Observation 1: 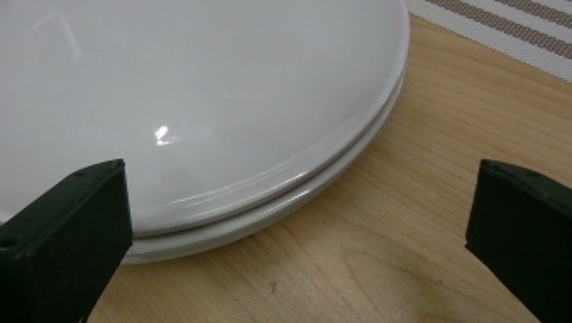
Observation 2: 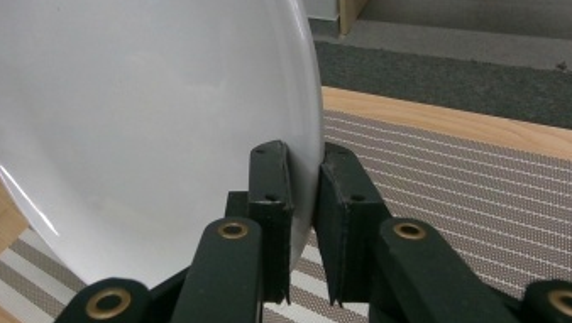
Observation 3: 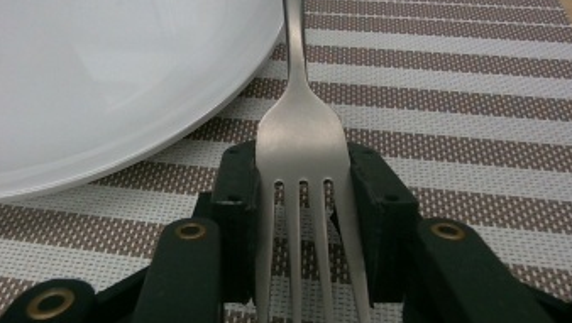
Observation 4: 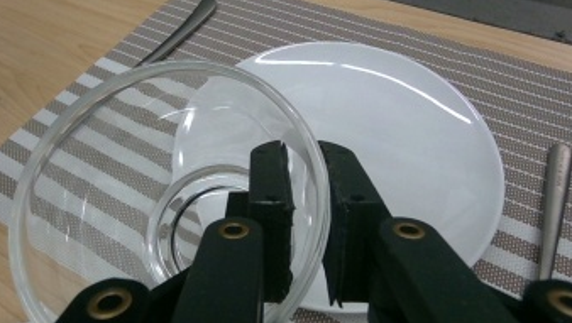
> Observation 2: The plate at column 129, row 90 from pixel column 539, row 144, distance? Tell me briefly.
They're about 33.3 centimetres apart.
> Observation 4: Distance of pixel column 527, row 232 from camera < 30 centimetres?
Yep.
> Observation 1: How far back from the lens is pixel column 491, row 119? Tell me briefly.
The depth is 15.4 centimetres.
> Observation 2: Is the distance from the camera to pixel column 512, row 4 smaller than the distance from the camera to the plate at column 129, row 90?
Nope.
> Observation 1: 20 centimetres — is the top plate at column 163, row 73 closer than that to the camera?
Yep.
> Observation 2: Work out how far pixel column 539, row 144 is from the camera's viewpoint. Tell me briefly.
I'd estimate 32.6 centimetres.
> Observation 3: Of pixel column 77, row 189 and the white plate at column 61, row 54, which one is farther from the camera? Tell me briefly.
Looks like the white plate at column 61, row 54.
